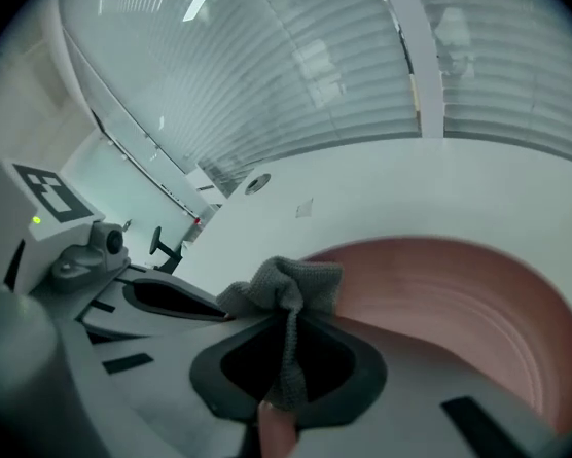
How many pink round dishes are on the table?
There is one pink round dish on the table.

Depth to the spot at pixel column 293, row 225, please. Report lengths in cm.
~18.4 cm

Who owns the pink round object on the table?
The photo can't tell me who owns it.

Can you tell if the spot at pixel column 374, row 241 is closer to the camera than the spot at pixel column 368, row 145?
yes

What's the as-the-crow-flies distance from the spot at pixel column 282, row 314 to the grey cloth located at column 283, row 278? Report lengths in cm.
~2.5 cm

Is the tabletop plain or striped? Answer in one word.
Plain

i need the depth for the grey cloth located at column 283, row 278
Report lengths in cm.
~10.6 cm

